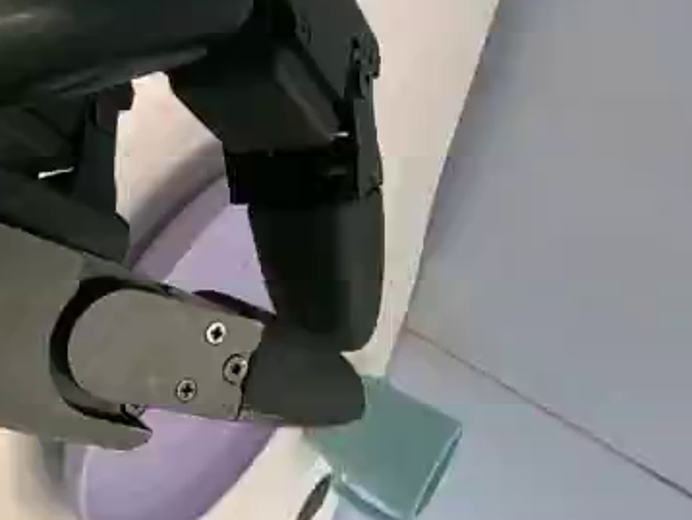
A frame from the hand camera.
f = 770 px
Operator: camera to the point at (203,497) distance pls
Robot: 15.0 in.
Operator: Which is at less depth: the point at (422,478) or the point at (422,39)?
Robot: The point at (422,39).
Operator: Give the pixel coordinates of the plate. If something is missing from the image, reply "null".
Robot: (147,482)
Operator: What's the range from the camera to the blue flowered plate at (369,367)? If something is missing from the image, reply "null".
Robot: null
